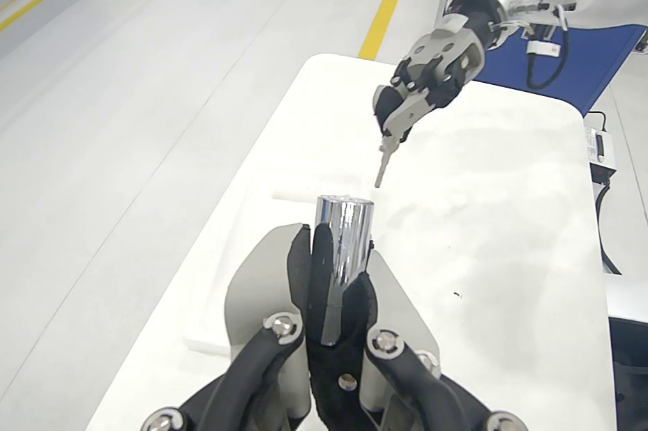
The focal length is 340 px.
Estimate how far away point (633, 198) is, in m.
1.358
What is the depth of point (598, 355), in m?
0.423
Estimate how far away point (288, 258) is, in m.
0.101
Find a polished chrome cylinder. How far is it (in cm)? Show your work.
Pixel: (347, 216)
Edge pixels: (332, 344), (345, 196)
Size in the image = sqrt((345 - 332)**2 + (344 - 196)**2) = 149 px
True size ~ 4.8 cm
Depth = focal length * true size / size in the image = 340 * 4.8 / 149 = 11.0 cm
